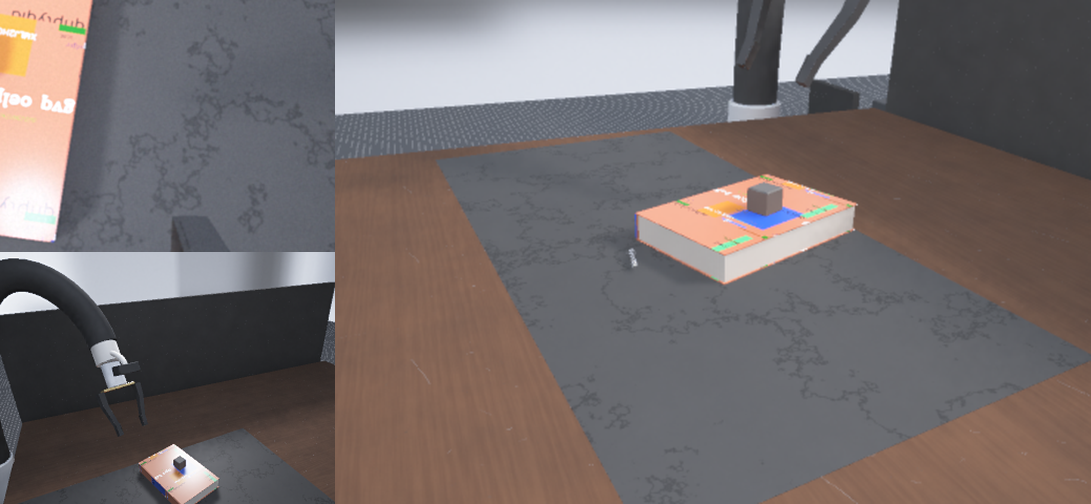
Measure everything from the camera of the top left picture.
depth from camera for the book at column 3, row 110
255 mm
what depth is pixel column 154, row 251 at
284 mm
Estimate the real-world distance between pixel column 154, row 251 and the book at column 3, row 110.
126 mm
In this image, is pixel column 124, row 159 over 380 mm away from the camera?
nope
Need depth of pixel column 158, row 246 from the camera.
286 mm
